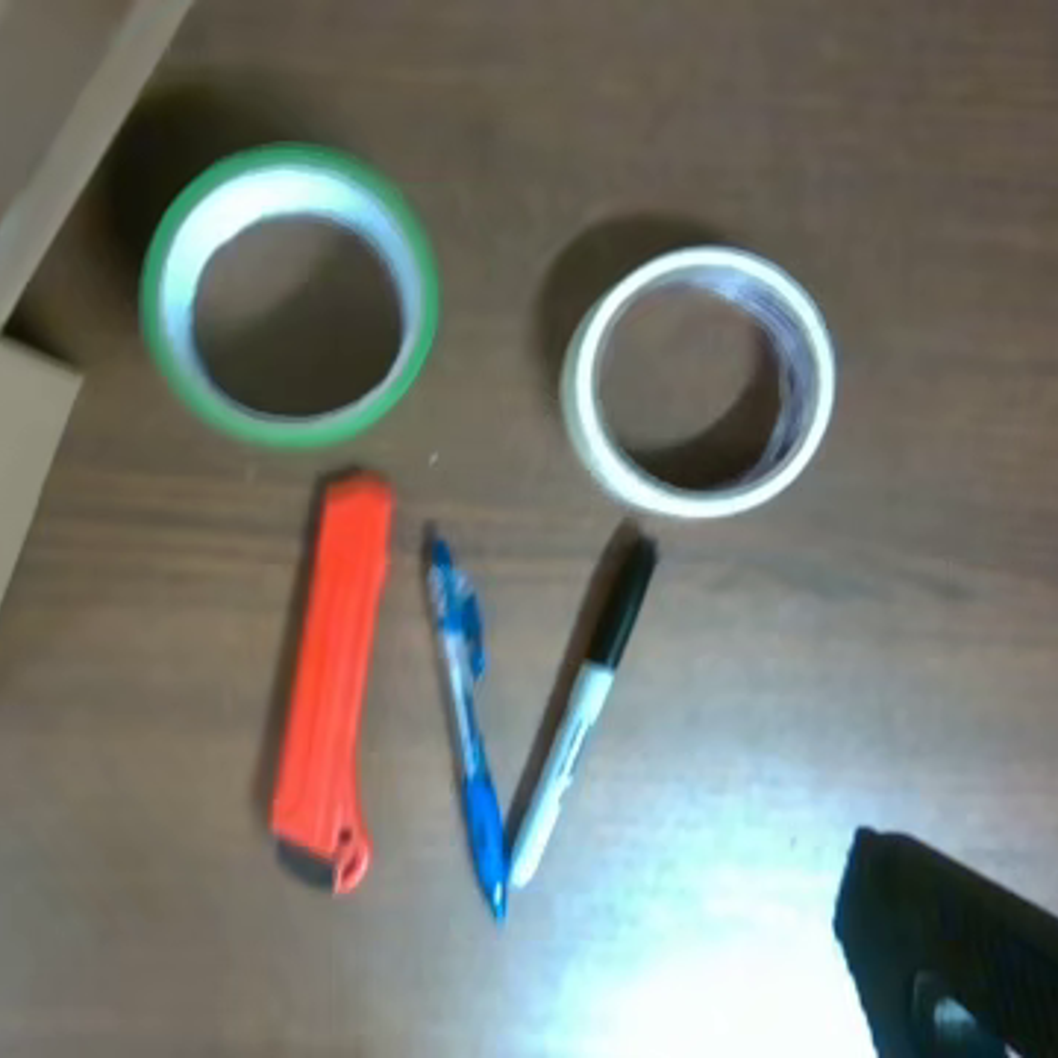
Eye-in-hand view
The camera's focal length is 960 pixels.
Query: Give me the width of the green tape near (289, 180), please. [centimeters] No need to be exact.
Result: 9 centimeters.
